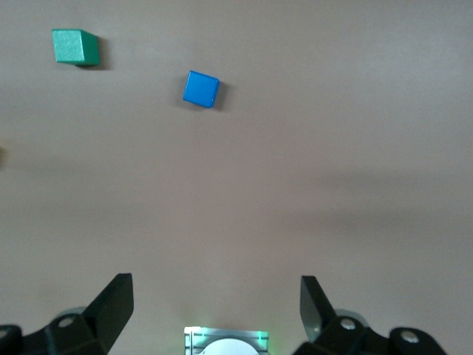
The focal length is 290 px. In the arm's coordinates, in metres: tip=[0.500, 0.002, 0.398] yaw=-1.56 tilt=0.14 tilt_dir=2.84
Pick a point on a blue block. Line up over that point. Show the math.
Blue block: at (201, 89)
Where the gripper would land: (239, 159)
Offset right in the picture ≈ -0.061 m
Offset up in the picture ≈ 0.127 m
Picture right, in the arm's axes = (cos(yaw), sin(yaw)) = (cos(-1.56), sin(-1.56)) = (0.011, -1.000)
Picture up, in the arm's axes = (-sin(yaw), cos(yaw)) = (1.000, 0.011)
Move = offset right × picture right + offset up × picture up = -0.061 × (0.011, -1.000) + 0.127 × (1.000, 0.011) = (0.126, 0.062) m
New position = tip + move = (0.500, 0.002) + (0.126, 0.062) = (0.626, 0.064) m
Distance to move = √(0.126² + 0.062²) = 0.140 m
Lined up to begin with (within 0.02 m)? 0.140 ≥ 0.02, so no
